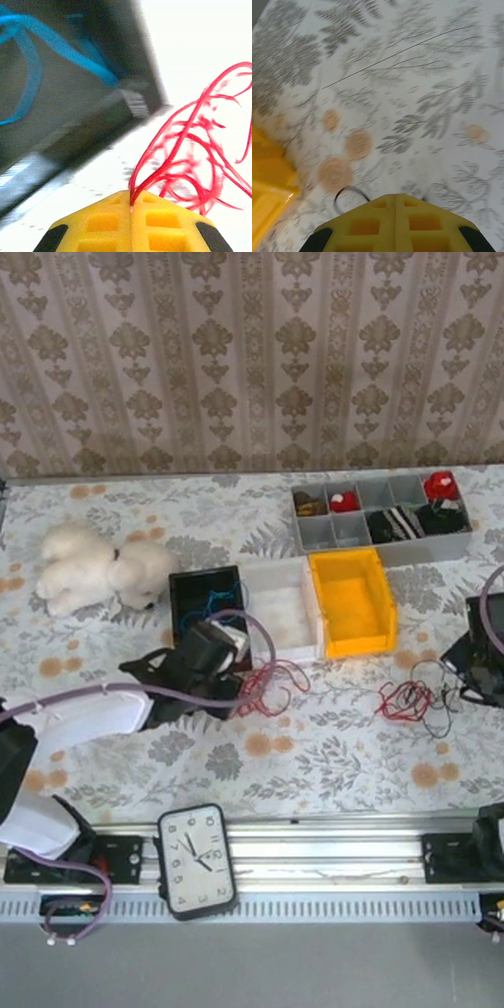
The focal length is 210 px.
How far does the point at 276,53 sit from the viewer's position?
0.238 meters

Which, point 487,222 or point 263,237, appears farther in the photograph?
point 263,237

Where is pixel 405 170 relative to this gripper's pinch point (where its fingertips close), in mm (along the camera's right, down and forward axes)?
(17, 4, 87)

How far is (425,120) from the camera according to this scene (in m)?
0.174

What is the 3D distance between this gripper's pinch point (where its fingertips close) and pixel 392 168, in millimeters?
92

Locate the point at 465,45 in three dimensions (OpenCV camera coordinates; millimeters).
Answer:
(71, -66, 162)

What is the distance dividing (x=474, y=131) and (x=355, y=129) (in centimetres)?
10.7

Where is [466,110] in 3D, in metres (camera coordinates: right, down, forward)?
(0.072, -0.013, 0.161)

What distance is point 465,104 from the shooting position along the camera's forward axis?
0.162m

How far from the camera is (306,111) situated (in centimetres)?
22.1

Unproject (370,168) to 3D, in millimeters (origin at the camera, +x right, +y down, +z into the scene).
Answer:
(-6, 39, 193)

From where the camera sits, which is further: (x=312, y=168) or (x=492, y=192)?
(x=312, y=168)

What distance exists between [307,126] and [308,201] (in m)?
0.079

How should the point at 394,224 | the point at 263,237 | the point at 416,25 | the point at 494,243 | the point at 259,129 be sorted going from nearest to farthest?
the point at 394,224 < the point at 494,243 < the point at 416,25 < the point at 263,237 < the point at 259,129

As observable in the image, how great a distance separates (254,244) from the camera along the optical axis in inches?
7.89

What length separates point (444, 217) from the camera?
0.221 ft

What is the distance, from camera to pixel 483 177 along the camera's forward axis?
0.511 ft

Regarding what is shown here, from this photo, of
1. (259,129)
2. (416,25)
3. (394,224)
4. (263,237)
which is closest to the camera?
(394,224)

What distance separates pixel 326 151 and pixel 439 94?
123 mm

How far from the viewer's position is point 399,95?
7.21 inches

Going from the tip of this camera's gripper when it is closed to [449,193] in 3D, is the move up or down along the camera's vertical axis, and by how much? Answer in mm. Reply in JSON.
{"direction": "down", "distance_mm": 21}

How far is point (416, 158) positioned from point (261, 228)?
158 mm

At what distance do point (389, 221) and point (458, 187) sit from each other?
11.6 centimetres

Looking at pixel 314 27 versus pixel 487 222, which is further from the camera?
pixel 314 27

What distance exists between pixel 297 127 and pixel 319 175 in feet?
0.188

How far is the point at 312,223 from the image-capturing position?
0.217 m

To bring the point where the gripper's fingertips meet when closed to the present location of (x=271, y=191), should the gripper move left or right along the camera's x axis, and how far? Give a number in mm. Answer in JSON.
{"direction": "left", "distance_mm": 97}
